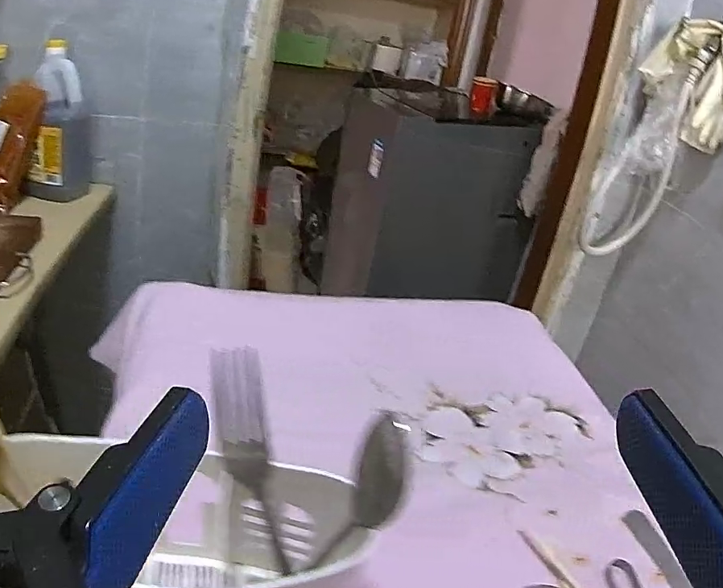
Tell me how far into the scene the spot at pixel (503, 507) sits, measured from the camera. about 36 cm
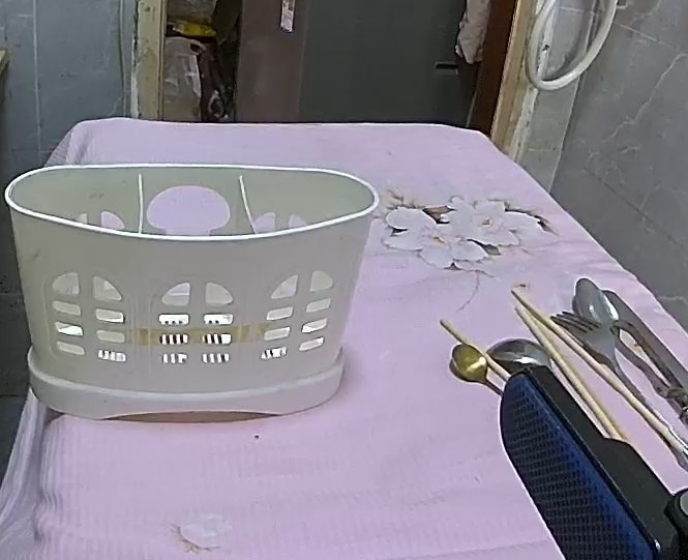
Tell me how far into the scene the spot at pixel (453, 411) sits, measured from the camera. about 39 cm
